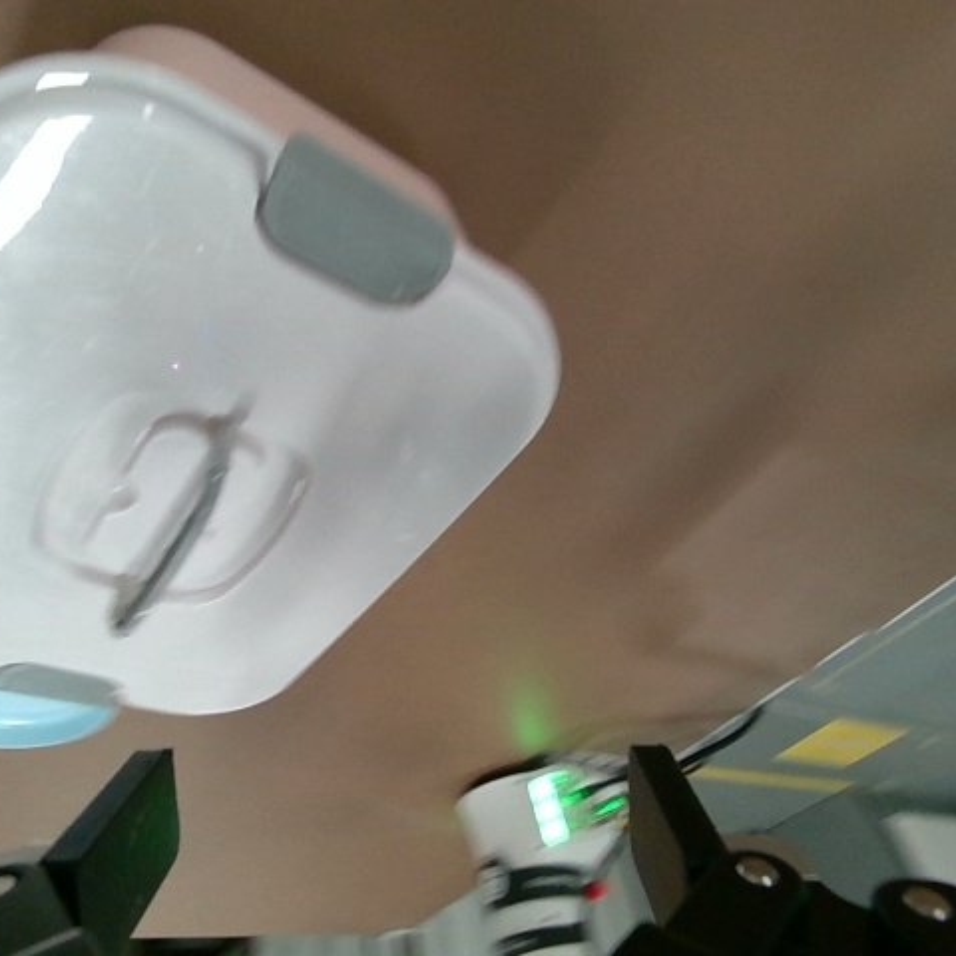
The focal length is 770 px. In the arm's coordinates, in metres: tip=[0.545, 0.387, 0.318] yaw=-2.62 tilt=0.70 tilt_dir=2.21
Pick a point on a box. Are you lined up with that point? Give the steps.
Box: pixel (190, 379)
Where the gripper would land if it went straight down: (368, 318)
Gap right in the image ≈ -0.068 m
Gap up in the image ≈ -0.022 m
Image right, in the arm's axes = (cos(yaw), sin(yaw)) = (cos(-2.62), sin(-2.62)) = (-0.867, -0.498)
Image up, in the arm's axes = (-sin(yaw), cos(yaw)) = (0.498, -0.867)
Move = gap right × image right + gap up × image up = -0.068 × (-0.867, -0.498) + (-0.022) × (0.498, -0.867) = (0.048, 0.053) m
Goal = tip + move = (0.545, 0.387) + (0.048, 0.053) = (0.593, 0.440) m
Distance to move = √(0.048² + 0.053²) = 0.072 m
Lined up (within 0.02 m)? 0.072 ≥ 0.02, so no
